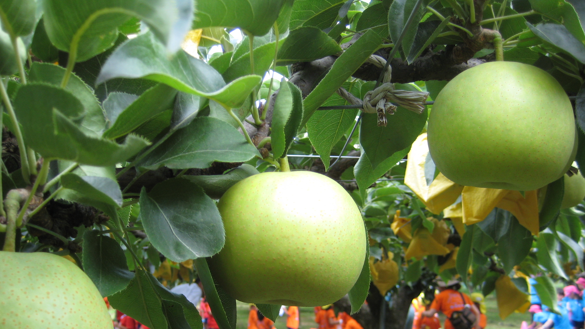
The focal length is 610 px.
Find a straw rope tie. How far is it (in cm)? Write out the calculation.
Position in the image: (386, 96)
Edges: (337, 90), (424, 102)
Size in the image = sqrt((424 - 337)^2 + (102 - 90)^2) = 88 px
True size ≈ 7.1 cm
Distance = focal length * true size / size in the image = 610 * 7.1 / 88 = 49.2 cm
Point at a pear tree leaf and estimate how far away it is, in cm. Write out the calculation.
Position in the image: (174, 71)
Edges: (110, 55), (250, 92)
Size in the image = sqrt((250 - 110)^2 + (92 - 55)^2) = 145 px
True size ≈ 7.9 cm
Distance = focal length * true size / size in the image = 610 * 7.9 / 145 = 33.2 cm
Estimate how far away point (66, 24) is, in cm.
32.7
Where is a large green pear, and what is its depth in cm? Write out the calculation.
Position in the image: (289, 240)
Edges: (225, 241), (365, 237)
Size in the image = sqrt((365 - 225)^2 + (241 - 237)^2) = 140 px
True size ≈ 9.0 cm
Distance = focal length * true size / size in the image = 610 * 9.0 / 140 = 39.2 cm
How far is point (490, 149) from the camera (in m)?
0.445
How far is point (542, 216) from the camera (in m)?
0.597
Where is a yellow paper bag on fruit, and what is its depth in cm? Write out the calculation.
Position in the image: (419, 181)
Edges: (411, 145), (444, 207)
Size in the image = sqrt((444 - 411)^2 + (207 - 145)^2) = 70 px
True size ≈ 7.9 cm
Distance = focal length * true size / size in the image = 610 * 7.9 / 70 = 68.8 cm
